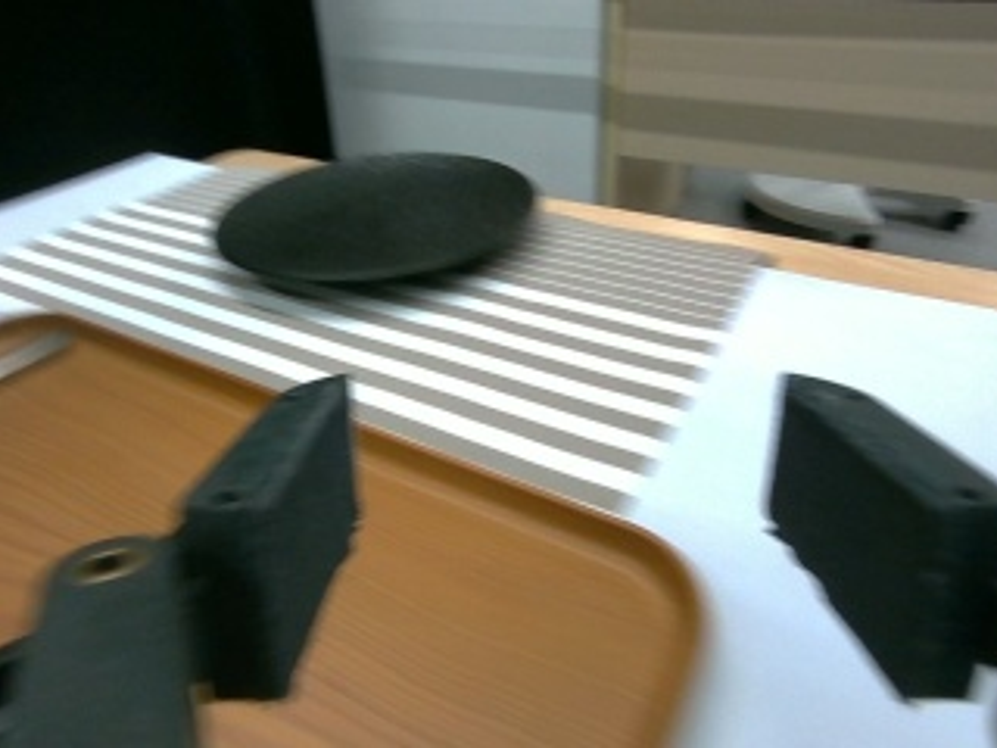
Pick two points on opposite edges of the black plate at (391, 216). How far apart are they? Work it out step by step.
Actual size ~ 19.6 cm
Edges: (215, 234), (532, 202)
Size in the image = sqrt((532 - 215)**2 + (234 - 202)**2) = 319 px
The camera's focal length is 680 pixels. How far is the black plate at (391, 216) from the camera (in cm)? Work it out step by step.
Distance from the camera = focal length * actual size / size in the image = 680 * 19.6 / 319 = 41.8 cm
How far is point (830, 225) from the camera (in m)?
1.714
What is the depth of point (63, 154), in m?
1.069
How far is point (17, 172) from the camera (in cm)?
101.7
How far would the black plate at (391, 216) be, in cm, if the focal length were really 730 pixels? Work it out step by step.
Distance from the camera = focal length * actual size / size in the image = 730 * 19.6 / 319 = 44.9 cm
